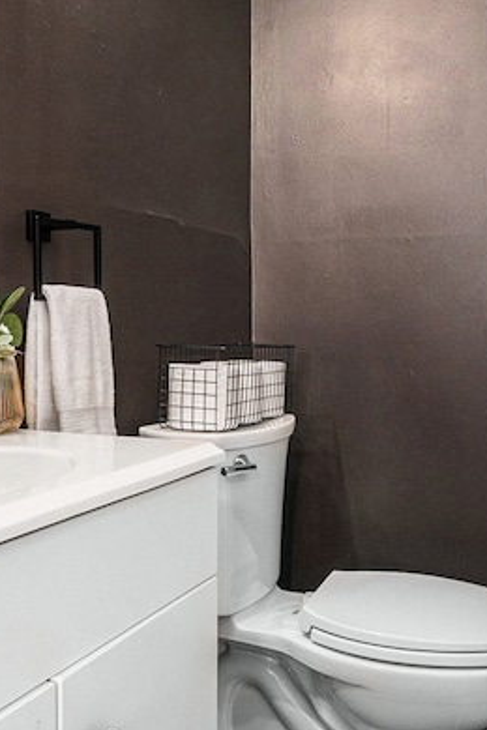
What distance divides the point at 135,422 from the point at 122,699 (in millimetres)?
917

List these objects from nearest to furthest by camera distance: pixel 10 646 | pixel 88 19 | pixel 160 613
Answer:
pixel 10 646, pixel 160 613, pixel 88 19

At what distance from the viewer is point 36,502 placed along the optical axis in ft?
2.62

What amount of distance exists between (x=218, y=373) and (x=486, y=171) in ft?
2.80

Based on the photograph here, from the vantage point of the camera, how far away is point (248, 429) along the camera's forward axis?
172 cm

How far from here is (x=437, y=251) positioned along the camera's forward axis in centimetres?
204

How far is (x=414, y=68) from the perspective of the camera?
2060 millimetres

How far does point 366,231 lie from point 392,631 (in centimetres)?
104

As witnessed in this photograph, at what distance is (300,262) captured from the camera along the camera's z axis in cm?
221

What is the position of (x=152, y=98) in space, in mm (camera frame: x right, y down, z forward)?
(-196, -584, 1837)

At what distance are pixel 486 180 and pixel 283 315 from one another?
0.61 metres

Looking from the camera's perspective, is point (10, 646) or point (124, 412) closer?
point (10, 646)

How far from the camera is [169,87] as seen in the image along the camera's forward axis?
190cm

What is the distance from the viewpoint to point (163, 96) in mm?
1881

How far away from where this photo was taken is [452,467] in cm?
204

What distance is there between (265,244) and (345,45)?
0.55 m

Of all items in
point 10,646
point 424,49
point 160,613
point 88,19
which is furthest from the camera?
point 424,49

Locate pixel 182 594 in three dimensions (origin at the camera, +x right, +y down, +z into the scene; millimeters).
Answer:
(-73, 280, 1064)

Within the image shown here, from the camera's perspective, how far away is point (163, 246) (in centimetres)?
189

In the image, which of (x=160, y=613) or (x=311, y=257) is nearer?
(x=160, y=613)

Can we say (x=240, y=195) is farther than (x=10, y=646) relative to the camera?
Yes

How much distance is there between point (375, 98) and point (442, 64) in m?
0.18

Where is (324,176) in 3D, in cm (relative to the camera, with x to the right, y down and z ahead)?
(21, -49, 218)
